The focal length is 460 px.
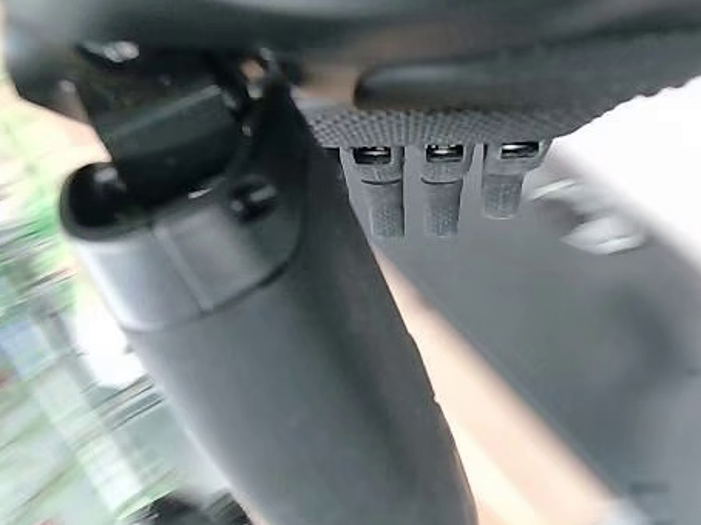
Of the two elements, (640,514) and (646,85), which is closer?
(646,85)

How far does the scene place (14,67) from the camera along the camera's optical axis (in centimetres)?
6.1

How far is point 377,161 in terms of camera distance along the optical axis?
0.137m

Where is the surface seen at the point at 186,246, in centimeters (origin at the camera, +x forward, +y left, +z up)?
(6.4, 2.2, 0.2)

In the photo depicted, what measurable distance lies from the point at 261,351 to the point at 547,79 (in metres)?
0.055

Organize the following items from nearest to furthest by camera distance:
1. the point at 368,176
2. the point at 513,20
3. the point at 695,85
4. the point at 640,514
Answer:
the point at 513,20
the point at 368,176
the point at 640,514
the point at 695,85

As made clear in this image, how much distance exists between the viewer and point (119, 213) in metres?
0.067

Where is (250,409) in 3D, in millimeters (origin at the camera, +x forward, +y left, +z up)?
(74, 16, -23)

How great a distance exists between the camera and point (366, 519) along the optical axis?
3.32 inches

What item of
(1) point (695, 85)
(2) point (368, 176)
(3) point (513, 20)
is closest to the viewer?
(3) point (513, 20)

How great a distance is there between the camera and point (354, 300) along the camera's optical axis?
78mm

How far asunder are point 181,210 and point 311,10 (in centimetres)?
2.9

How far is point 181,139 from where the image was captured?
2.58 inches

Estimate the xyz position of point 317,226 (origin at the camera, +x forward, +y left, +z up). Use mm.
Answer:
(72, 5, 6)

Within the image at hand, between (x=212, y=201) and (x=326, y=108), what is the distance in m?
0.026

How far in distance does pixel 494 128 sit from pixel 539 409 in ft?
1.270

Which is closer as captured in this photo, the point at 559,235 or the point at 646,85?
the point at 646,85

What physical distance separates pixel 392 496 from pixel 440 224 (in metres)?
0.113

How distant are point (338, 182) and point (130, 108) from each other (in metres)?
0.031

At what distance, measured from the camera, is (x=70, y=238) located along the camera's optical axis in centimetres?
6.5

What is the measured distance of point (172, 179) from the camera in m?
0.068

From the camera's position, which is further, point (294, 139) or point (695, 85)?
point (695, 85)

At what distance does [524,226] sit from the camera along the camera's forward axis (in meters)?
0.575
